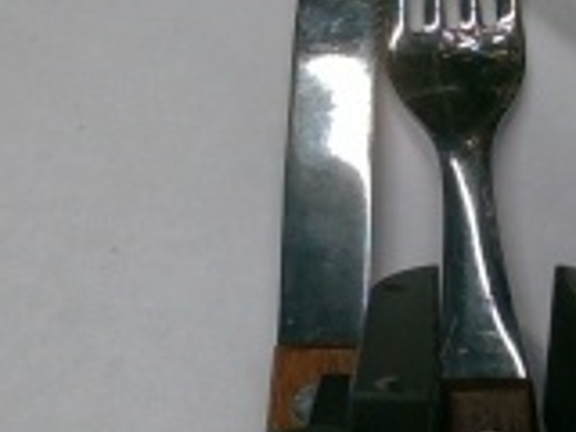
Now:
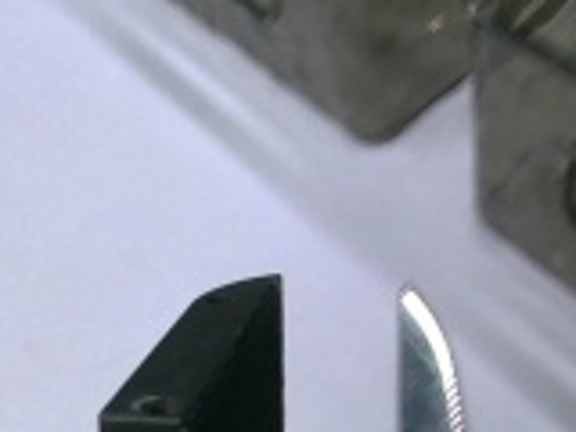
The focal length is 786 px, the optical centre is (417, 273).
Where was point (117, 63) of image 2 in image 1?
out of view
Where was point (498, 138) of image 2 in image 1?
out of view
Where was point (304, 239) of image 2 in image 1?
out of view
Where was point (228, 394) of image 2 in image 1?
on the gripper
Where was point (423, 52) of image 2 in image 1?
out of view
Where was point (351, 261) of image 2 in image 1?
out of view
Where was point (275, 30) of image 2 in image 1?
out of view
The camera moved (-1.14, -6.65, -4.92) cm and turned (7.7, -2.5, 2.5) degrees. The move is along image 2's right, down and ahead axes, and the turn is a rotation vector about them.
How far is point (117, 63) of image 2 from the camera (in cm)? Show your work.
Same point in image 1: out of view, so can't triangulate
Depth by eye: about 27.4 cm
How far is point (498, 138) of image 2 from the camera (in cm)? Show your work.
Same point in image 1: out of view, so can't triangulate
Depth by eye: about 18.5 cm
